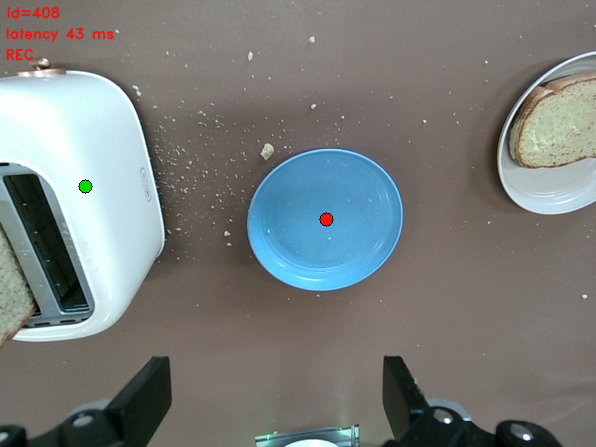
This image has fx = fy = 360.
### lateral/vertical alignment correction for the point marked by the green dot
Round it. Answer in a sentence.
Pointing the fingers straight at the point marked by the green dot calls for a shift of 16 centimetres to the left and 8 centimetres up.

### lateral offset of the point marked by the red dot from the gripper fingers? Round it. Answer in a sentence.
For the fingers to line up with the point marked by the red dot, the hand should shift 4 centimetres to the right.

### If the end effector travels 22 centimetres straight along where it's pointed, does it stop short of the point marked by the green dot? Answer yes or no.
No.

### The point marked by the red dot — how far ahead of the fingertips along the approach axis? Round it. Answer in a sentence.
Along the tool axis, the point marked by the red dot sits beyond the tool tip by 31 centimetres.

